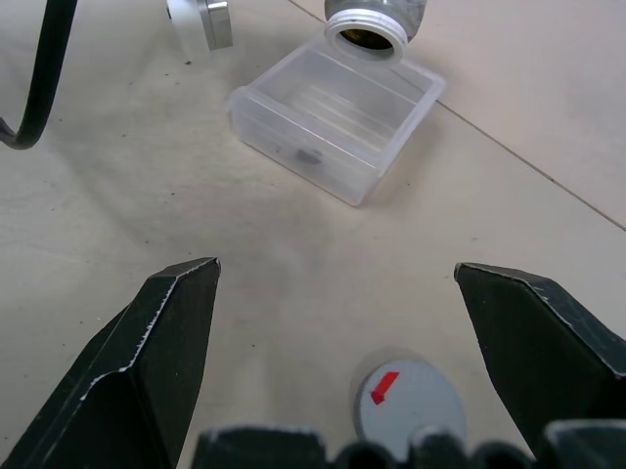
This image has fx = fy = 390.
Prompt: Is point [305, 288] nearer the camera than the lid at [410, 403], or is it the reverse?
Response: the lid at [410, 403]

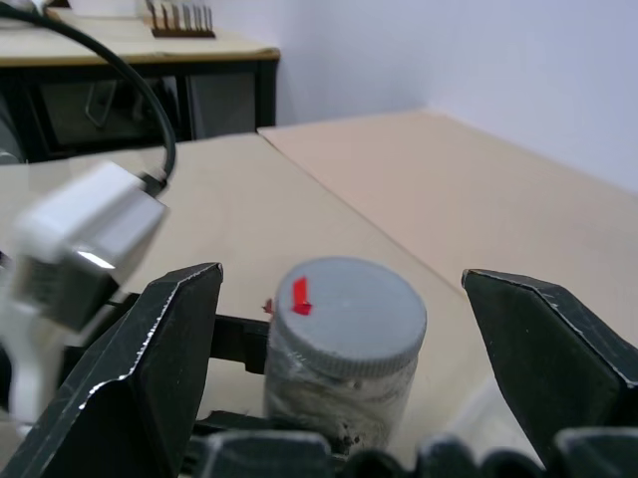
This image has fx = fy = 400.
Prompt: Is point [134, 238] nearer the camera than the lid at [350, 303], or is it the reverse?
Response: point [134, 238]

